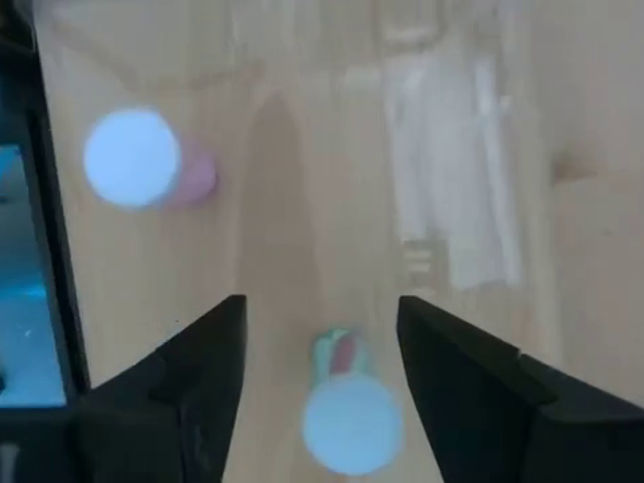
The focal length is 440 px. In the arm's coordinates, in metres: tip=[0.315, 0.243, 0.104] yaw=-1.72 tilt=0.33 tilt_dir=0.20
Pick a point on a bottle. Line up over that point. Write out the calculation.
Bottle: pixel (352, 411)
Going straight down, the gripper lands at: (331, 276)
Offset right in the image ~ 0.006 m
Offset up in the image ~ -0.028 m
Image right, in the arm's axes = (cos(yaw), sin(yaw)) = (cos(-1.72), sin(-1.72)) = (-0.149, -0.989)
Image up, in the arm's axes = (-sin(yaw), cos(yaw)) = (0.989, -0.149)
Move = offset right * image right + offset up * image up = 0.006 * (-0.149, -0.989) + (-0.028) * (0.989, -0.149) = (-0.029, -0.002) m
New position = tip + move = (0.315, 0.243) + (-0.029, -0.002) = (0.286, 0.241) m
Length of the move = sqrt((-0.029)**2 + (-0.002)**2) = 0.029 m
Already lined up (within 0.02 m)? 0.029 >= 0.02, so no
